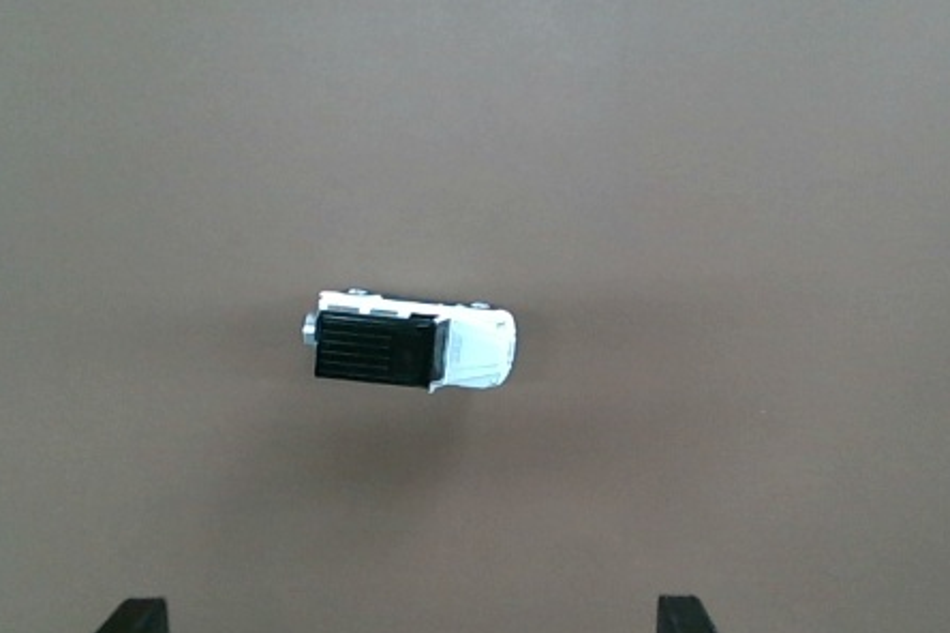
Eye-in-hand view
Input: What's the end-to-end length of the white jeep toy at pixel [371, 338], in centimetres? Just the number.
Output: 13.3
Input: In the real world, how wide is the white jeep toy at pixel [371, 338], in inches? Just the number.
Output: 2.0
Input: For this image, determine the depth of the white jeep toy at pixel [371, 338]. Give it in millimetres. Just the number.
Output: 499
